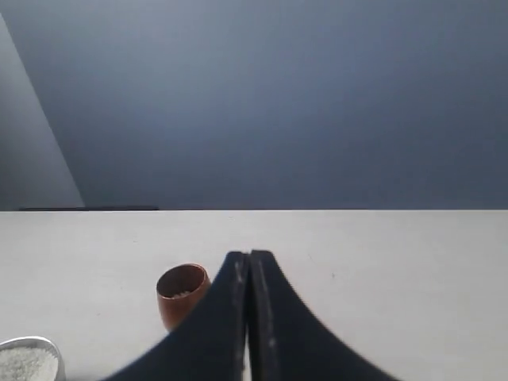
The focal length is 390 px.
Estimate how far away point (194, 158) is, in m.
1.002
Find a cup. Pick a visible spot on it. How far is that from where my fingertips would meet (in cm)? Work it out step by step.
Where the fingertips would meet: at (251, 278), depth ≈ 12.0 cm
Cup: at (182, 286), depth ≈ 52.6 cm
Ahead = object depth - fingertip depth = 52.6 - 12.0 = 40.6 cm
Right of the fingertips ≈ -9.3 cm
Down from the fingertips ≈ 11.8 cm
Total distance = √(ahead² + right² + down²) = √(40.6² + (-9.3)² + 11.8²) = 43.3 cm
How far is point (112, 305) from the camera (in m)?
0.603
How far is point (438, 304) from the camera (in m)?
0.502
